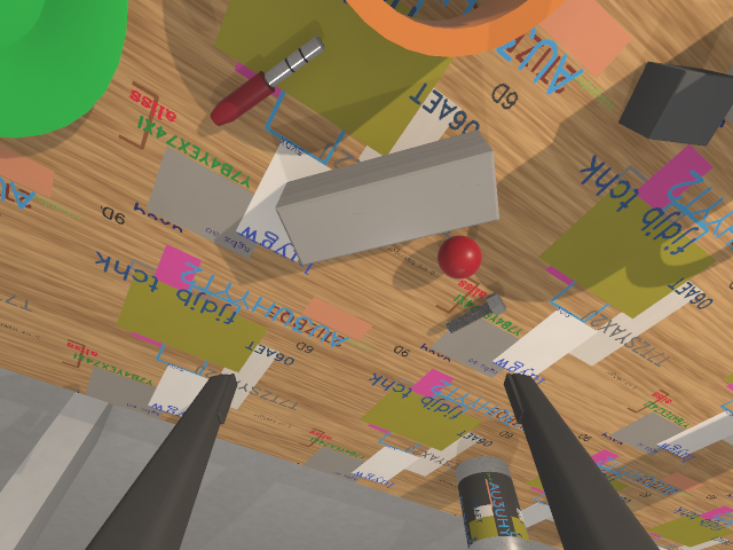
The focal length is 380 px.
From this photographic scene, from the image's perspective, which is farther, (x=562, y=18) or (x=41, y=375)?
(x=41, y=375)

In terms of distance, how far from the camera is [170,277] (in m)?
0.25

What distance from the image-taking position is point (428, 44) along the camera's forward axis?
128 millimetres

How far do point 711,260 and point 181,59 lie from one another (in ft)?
1.03

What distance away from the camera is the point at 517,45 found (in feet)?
0.56

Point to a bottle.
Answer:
(490,505)

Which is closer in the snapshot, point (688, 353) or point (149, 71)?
point (149, 71)

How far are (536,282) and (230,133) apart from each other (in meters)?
0.20

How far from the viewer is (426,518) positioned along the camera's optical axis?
227.3 cm

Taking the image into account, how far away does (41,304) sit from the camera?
10.40 inches

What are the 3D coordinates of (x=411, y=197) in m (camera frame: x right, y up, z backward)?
(0.021, 0.036, -0.176)

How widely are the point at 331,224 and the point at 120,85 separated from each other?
0.390 feet

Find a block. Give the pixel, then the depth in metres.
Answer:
[391, 198], 0.177 metres

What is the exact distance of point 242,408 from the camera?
33.2 centimetres

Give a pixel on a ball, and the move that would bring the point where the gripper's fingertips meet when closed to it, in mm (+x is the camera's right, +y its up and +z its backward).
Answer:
(459, 257), offset (50, 46, -74)

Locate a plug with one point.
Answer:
[263, 84]

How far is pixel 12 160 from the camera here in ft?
0.67

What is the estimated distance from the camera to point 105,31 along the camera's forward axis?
0.516ft

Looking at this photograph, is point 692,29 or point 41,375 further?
point 41,375

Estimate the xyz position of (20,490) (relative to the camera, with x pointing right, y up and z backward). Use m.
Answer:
(-1.048, -0.653, -1.160)

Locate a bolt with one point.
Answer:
[478,312]
